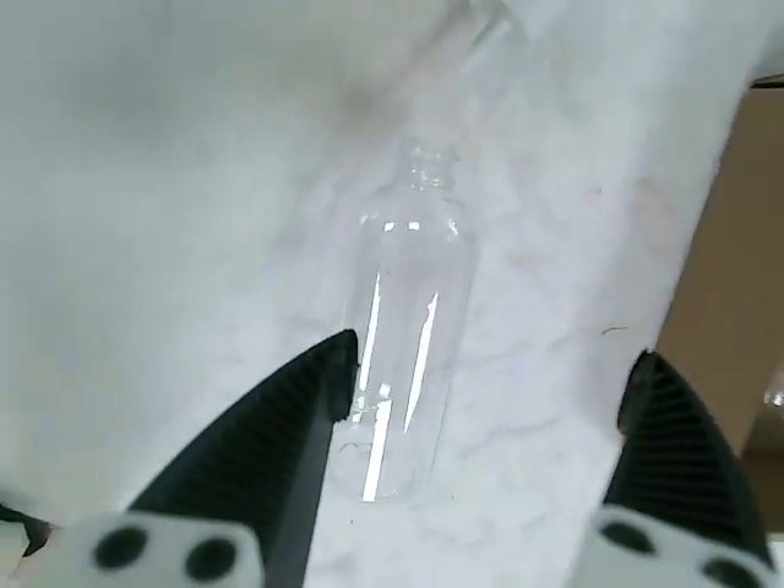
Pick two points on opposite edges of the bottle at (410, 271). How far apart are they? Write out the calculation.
True size ≈ 14.2 cm
Edges: (393, 498), (420, 143)
Apparent size = √((420 - 393)² + (498 - 143)²) = 356 px
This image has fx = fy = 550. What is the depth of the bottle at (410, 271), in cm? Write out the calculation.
Depth = focal length · true size / apparent size = 550 · 14.2 / 356 = 21.9 cm
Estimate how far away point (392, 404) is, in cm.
21.7
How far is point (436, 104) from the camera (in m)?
0.191
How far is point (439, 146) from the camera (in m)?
0.195
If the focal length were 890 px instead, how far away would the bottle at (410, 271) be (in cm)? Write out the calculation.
Depth = focal length · true size / apparent size = 890 · 14.2 / 356 = 35.5 cm
